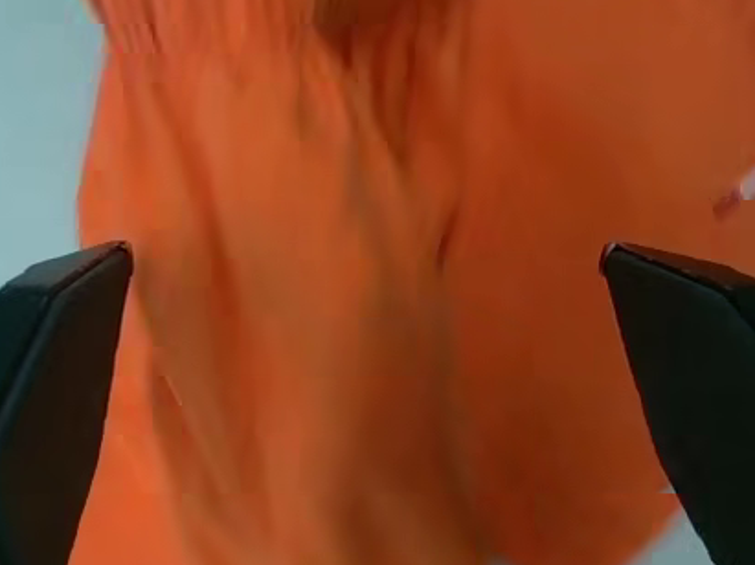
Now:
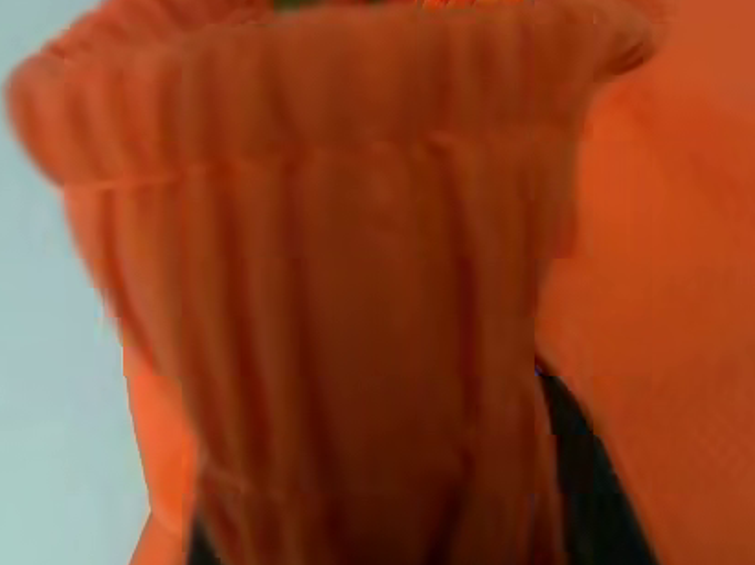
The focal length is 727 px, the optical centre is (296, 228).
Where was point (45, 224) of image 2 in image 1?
[75, 47]
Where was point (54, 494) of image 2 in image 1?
[52, 225]
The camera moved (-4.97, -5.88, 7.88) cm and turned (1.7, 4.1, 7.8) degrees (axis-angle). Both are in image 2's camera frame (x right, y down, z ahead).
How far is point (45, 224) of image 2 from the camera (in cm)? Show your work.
Same point in image 1: (75, 47)
Lens distortion: small
Corrected for the turn = (75, 47) rotated by (-1.7, -4.1, -7.8) degrees = (-3, 101)
Shift in y = 101 − 224 = -123 px
Pixels from centre = 101 − 228 = -127 px
Depth = (focal length × move down − pixels from centre × move ahead) ÷ shift = (727 × (-5.88) − (-127) × 7.88) ÷ (-123) = (-4274.76 − (-1000.76)) ÷ (-123) = -3274 ÷ (-123) = 26.6 cm
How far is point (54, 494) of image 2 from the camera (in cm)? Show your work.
Same point in image 1: (52, 225)
Lens distortion: small
Corrected for the turn = (52, 225) rotated by (-1.7, -4.1, -7.8) degrees = (-4, 284)
Shift in y = 284 − 494 = -210 px
Pixels from centre = 284 − 228 = 56 px
Depth = (focal length × move down − pixels from centre × move ahead) ÷ shift = (727 × (-5.88) − 56 × 7.88) ÷ (-210) = (-4274.76 − 441.28) ÷ (-210) = -4716.04 ÷ (-210) = 22.5 cm
